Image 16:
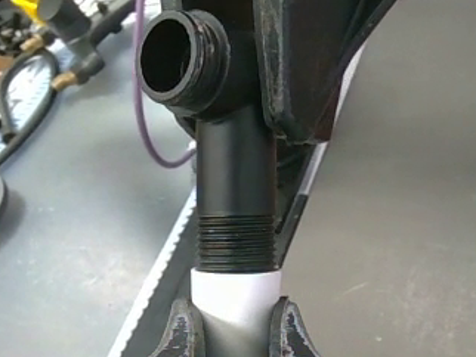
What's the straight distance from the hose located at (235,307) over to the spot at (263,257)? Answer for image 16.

1.4 centimeters

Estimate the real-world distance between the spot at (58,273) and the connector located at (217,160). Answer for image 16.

52.4 centimeters

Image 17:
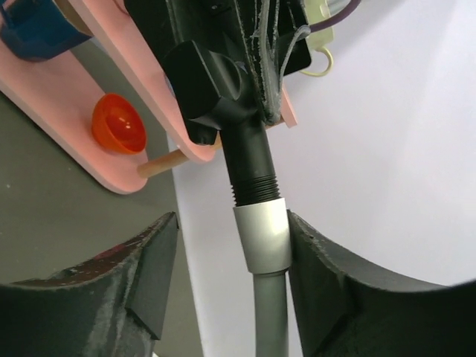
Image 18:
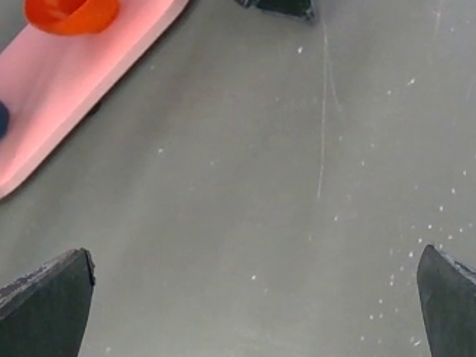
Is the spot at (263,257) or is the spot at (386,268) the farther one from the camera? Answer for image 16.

the spot at (386,268)

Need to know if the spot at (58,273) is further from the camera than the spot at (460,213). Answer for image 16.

yes

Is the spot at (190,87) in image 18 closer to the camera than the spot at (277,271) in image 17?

no

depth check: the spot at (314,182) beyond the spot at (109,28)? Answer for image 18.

no

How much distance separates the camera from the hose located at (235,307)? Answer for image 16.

13.6 centimeters

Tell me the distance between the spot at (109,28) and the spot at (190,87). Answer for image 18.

12.5 centimeters

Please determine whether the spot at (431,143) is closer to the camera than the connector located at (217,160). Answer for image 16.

no

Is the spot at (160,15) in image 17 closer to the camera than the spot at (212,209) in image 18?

yes

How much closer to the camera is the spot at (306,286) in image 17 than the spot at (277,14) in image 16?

3.1 centimeters

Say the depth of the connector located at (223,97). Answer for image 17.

9.7 centimeters

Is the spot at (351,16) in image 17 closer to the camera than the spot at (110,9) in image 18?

no

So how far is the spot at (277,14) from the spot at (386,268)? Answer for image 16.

37.7 centimeters

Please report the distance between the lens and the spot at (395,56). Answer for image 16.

64.4 centimeters

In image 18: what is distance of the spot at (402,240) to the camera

39.3 centimeters

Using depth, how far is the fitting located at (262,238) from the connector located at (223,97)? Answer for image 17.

5.5 centimeters

